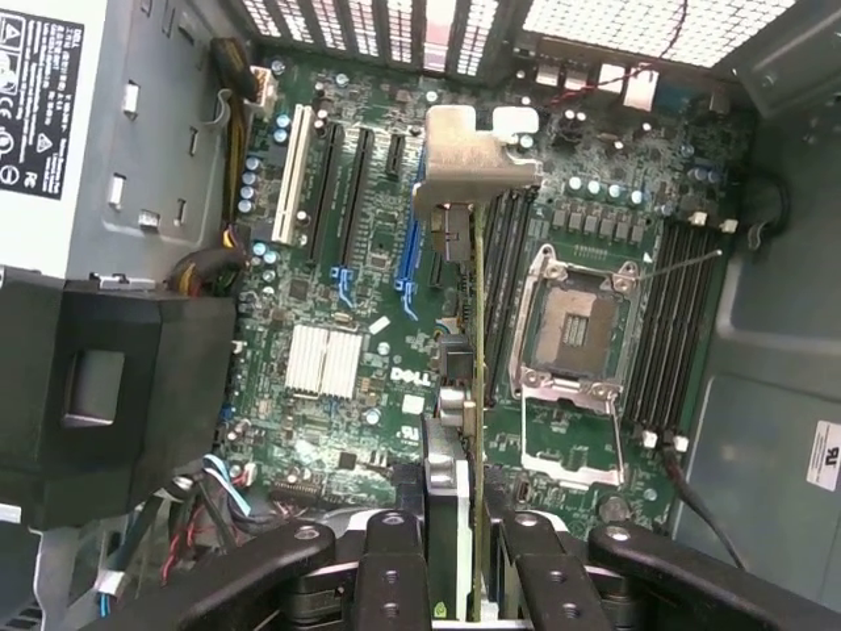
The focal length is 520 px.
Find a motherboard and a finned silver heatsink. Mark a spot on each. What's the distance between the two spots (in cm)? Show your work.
Motherboard: pixel (606, 262), depth ≈ 33.9 cm
Finned silver heatsink: pixel (322, 364), depth ≈ 33.2 cm
Offset in the image plane ≈ 19.7 cm
Depth offset = 33.9 − 33.2 = 0.7 cm
Distance = √(offset in the image plane² + depth offset²) = √(19.7² + 0.7²) = 19.7 cm
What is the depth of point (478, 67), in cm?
30.8
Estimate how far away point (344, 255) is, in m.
0.33
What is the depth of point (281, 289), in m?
0.34
